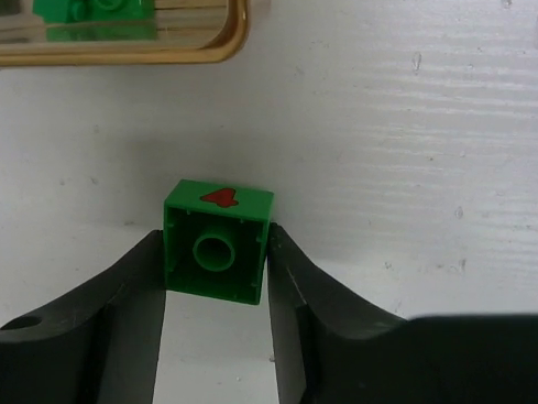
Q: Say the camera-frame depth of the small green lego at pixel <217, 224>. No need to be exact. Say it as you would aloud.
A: six inches
